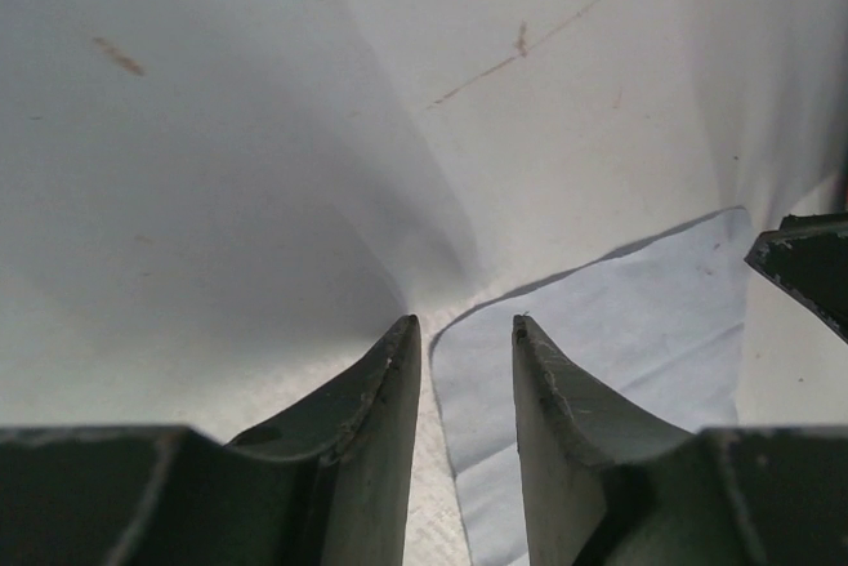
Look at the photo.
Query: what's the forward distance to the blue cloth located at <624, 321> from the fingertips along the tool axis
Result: about 2.4cm
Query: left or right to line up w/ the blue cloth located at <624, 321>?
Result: right
